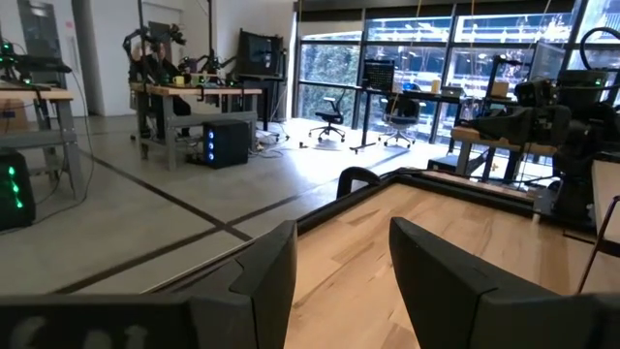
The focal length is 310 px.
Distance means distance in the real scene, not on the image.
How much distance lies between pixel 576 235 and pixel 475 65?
420.5cm

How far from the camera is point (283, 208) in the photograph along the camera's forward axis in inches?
97.12

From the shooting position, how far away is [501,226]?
1.999ft

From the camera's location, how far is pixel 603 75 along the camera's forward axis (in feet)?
1.71

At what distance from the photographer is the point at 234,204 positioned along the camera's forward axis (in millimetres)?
2496

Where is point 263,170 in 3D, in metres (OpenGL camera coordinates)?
(-0.532, 0.082, -3.329)

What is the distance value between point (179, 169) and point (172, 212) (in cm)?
100.2

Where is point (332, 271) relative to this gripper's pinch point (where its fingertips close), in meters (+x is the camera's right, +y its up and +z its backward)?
(0.016, -0.108, -0.317)

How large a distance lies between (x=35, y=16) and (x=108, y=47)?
808 mm

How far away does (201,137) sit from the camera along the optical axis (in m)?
3.42

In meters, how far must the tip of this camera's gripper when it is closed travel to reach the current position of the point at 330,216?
0.48

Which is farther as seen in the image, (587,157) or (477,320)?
(587,157)

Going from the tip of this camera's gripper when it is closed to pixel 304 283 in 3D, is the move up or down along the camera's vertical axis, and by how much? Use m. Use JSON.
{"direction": "down", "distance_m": 0.115}

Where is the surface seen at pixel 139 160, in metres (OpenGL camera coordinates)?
(-1.873, 0.188, -3.355)

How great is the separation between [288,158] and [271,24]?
2.56 m

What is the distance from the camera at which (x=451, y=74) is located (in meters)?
4.28

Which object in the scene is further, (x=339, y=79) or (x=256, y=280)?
(x=339, y=79)

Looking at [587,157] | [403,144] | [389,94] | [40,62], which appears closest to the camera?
[587,157]

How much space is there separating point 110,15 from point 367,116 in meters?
4.05

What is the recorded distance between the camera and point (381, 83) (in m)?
3.84

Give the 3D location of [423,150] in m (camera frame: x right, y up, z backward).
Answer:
(1.598, 0.393, -4.534)

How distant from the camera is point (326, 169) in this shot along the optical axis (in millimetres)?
3518

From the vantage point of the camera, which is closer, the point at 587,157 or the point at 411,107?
the point at 587,157

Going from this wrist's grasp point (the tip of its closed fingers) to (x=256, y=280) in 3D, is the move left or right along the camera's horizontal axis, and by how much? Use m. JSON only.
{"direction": "left", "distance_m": 0.022}

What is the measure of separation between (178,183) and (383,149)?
9.235 feet

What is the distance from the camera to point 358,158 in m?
4.03

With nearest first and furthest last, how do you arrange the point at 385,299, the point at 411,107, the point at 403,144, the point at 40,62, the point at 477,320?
the point at 477,320
the point at 385,299
the point at 40,62
the point at 411,107
the point at 403,144
